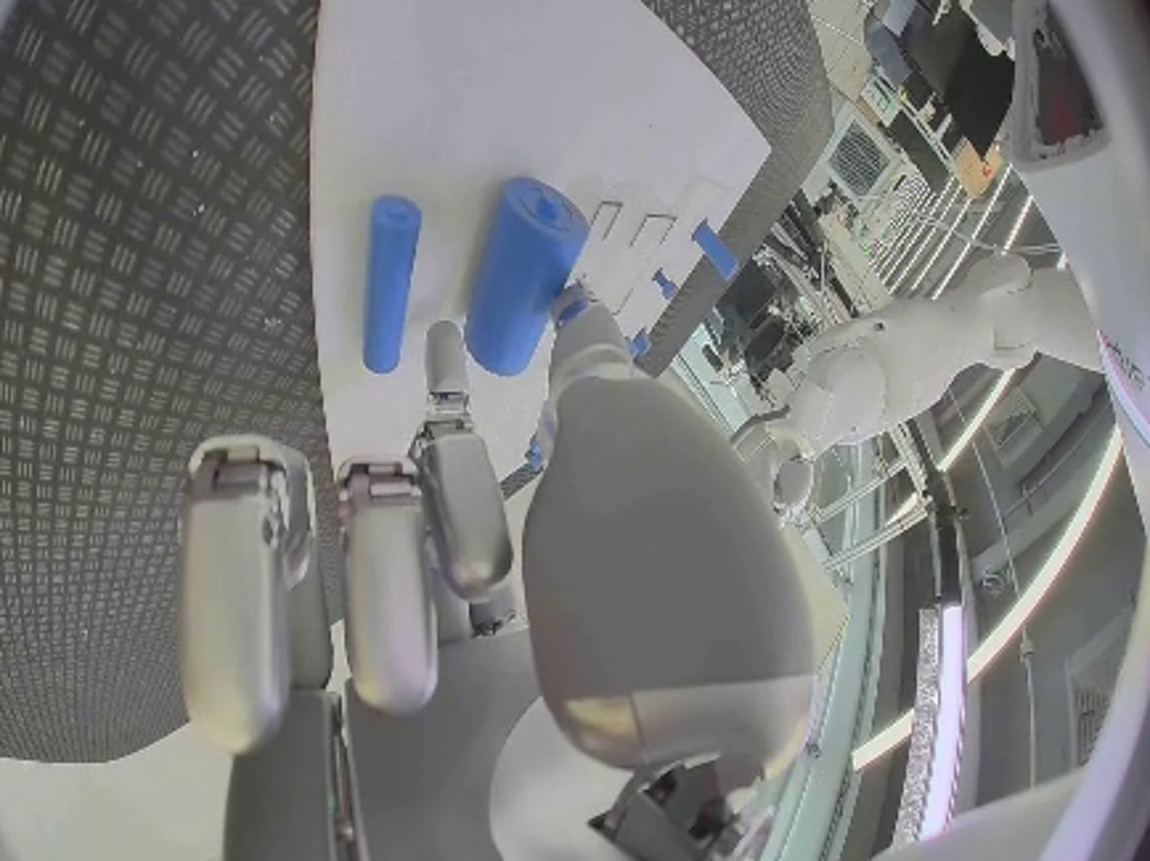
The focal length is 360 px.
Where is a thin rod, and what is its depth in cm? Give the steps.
Position in the image: (388, 282)
Endpoints: (386, 372), (396, 198)
Size in the image = sqrt((396 - 386)^2 + (372 - 198)^2) = 174 px
Physical size ≈ 4.9 cm
Distance from the camera = focal length * physical size / size in the image = 360 * 4.9 / 174 = 10.1 cm
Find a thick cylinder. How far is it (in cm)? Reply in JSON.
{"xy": [520, 271], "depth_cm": 12.0}
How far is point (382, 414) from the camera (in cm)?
16.9
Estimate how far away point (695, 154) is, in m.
0.19
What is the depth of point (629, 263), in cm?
19.7
